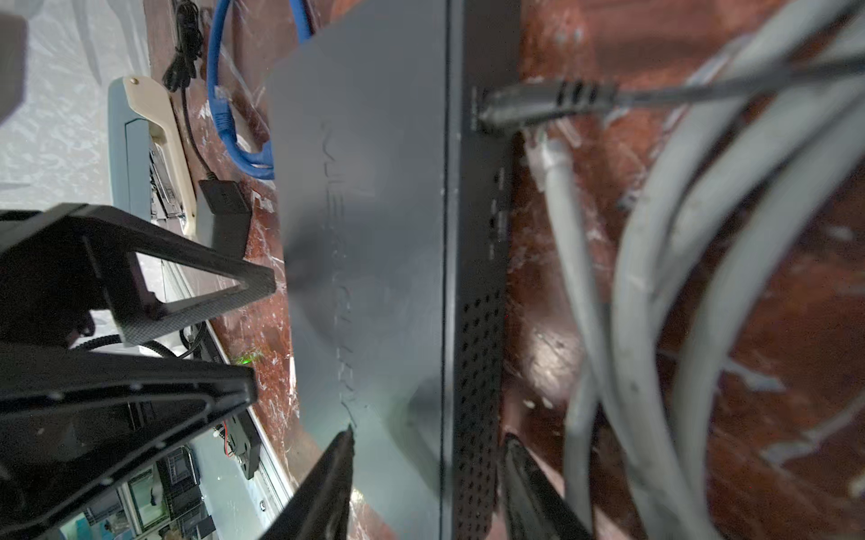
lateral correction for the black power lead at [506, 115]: Right
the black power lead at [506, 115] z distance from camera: 2.5 inches
